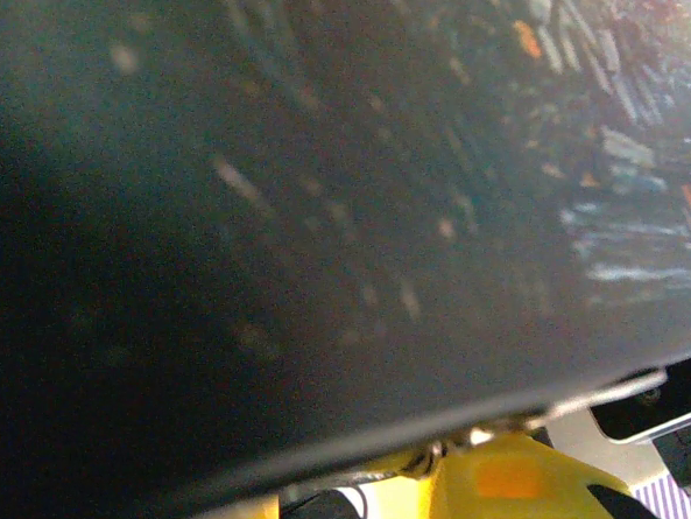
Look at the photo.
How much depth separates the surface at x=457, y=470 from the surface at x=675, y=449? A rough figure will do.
My estimate is 8 centimeters.
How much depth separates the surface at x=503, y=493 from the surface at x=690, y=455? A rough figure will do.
My estimate is 9 centimeters.
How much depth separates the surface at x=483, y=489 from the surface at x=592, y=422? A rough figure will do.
My estimate is 11 centimeters.
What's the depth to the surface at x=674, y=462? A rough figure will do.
Looks like 15 centimeters.
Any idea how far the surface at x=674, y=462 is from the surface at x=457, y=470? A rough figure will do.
approx 13 centimeters
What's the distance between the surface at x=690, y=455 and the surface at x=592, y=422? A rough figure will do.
I get 3 centimeters.
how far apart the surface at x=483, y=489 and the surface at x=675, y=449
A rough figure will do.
13 centimeters
